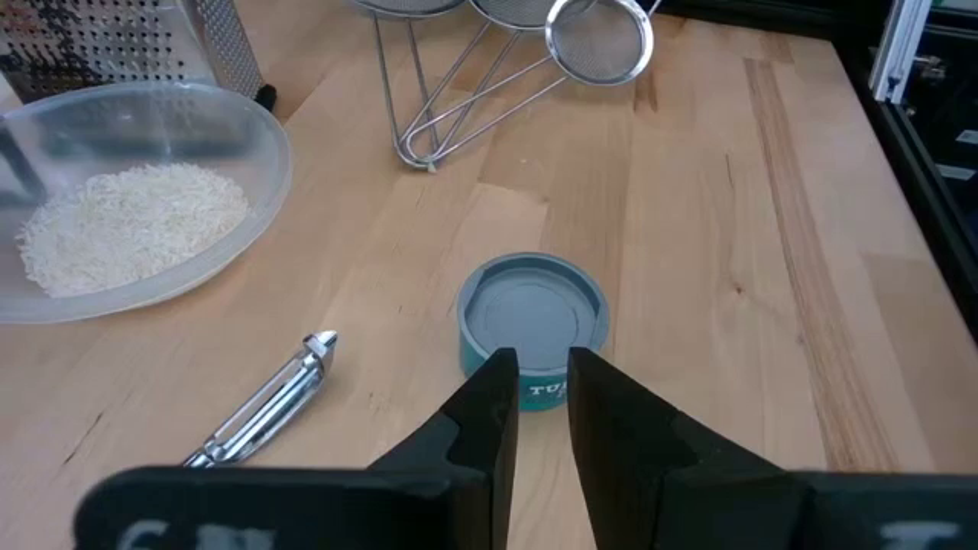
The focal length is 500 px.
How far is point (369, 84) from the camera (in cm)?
38.0
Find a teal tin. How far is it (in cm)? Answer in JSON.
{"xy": [534, 318], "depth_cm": 21.7}
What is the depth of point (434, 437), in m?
0.07
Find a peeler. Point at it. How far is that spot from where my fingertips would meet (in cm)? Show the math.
Where the fingertips would meet: pixel (539, 366), depth ~ 11.0 cm
Peeler: pixel (274, 411), depth ~ 20.0 cm
Forward = object depth - fingertip depth = 20.0 - 11.0 = 9.0 cm
Right of the fingertips ~ -9.9 cm
Down from the fingertips ~ 3.5 cm
Distance = sqrt(forward**2 + right**2 + down**2) = sqrt(9.0**2 + (-9.9)**2 + 3.5**2) = 13.8 cm
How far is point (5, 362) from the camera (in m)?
0.21
